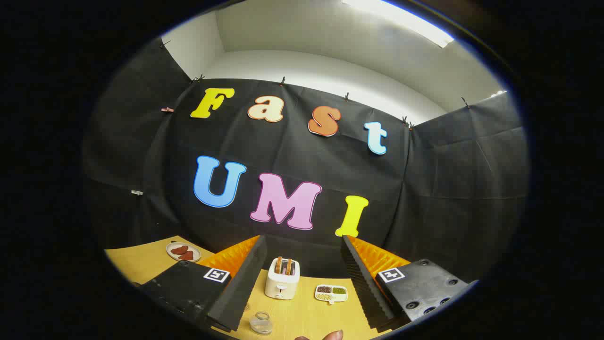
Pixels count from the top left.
**The toaster seen at x=282, y=279 from the surface at x=289, y=117, distance?**
97.5 centimeters

**i need the depth for the surface at x=231, y=160**
81.1 centimeters

**How far does the toaster seen at x=282, y=279 lie from the point of view of this shot?**
44.0 centimeters

**Measured from the camera, is the surface at x=360, y=133 farther than the surface at x=213, y=144?**
yes

